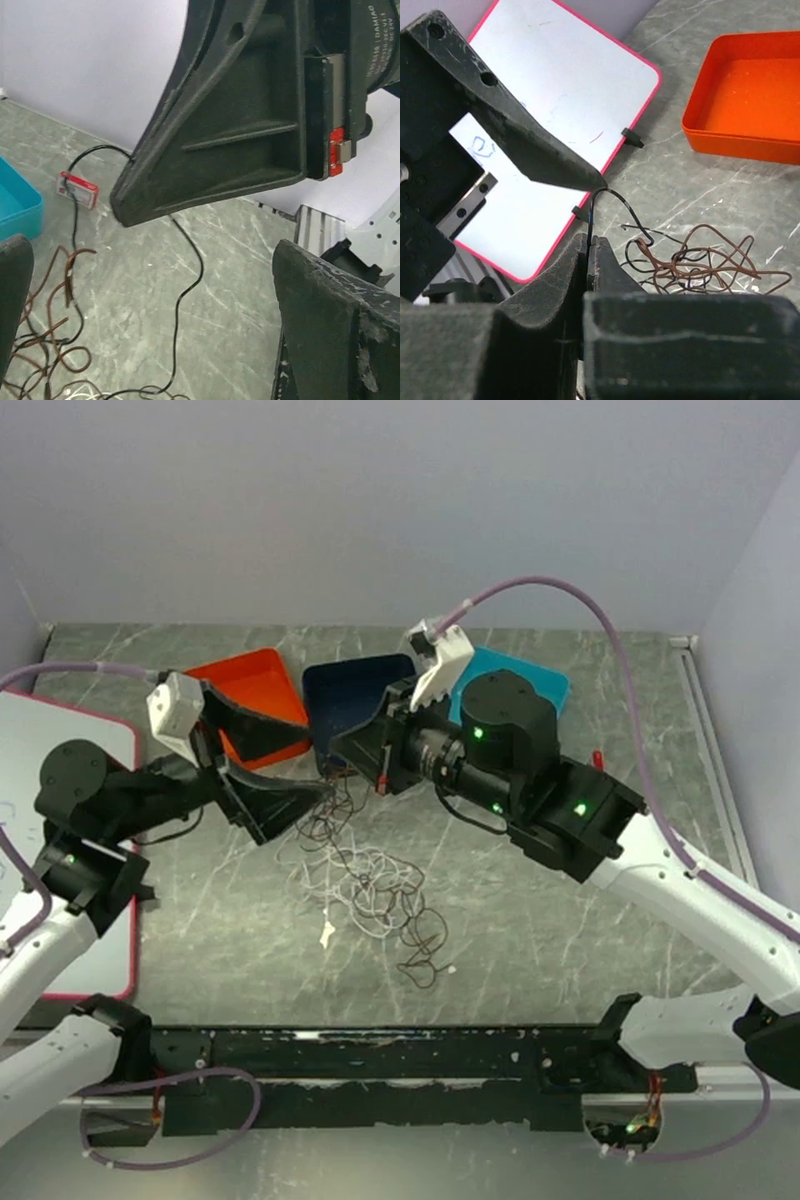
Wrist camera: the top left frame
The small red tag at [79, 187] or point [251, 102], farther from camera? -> small red tag at [79, 187]
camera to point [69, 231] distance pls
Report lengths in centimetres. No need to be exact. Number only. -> 62
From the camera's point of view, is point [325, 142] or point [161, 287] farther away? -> point [161, 287]
